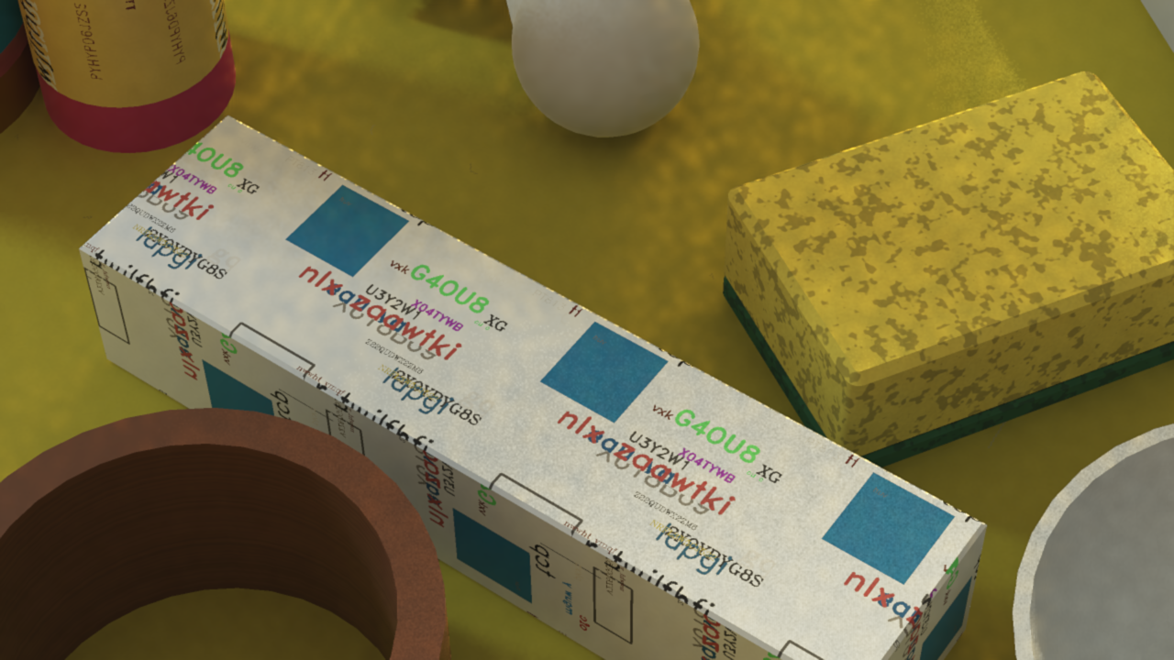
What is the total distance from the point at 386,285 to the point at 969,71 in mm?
167

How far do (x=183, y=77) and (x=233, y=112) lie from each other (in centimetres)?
2.2

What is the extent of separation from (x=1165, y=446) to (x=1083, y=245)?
51mm

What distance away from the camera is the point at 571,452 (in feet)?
1.512

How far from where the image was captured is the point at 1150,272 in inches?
19.41

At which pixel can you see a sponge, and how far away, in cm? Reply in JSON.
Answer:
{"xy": [959, 269], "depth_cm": 49.3}

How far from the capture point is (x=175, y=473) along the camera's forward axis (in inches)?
17.94

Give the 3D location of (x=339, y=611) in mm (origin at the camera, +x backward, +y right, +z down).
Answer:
(-480, -48, 55)

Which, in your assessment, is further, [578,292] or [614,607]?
[578,292]

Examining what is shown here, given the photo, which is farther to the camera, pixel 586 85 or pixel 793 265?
pixel 586 85

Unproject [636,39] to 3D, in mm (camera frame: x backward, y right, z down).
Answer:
(-534, 11, -63)

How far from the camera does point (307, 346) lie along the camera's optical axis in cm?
47.8

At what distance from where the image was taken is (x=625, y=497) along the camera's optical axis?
45.4 centimetres

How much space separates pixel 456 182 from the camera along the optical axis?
556 mm

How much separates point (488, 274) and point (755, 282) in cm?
5.9

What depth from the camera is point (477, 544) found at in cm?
47.5

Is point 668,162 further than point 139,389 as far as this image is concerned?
Yes

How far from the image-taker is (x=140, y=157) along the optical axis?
562 mm
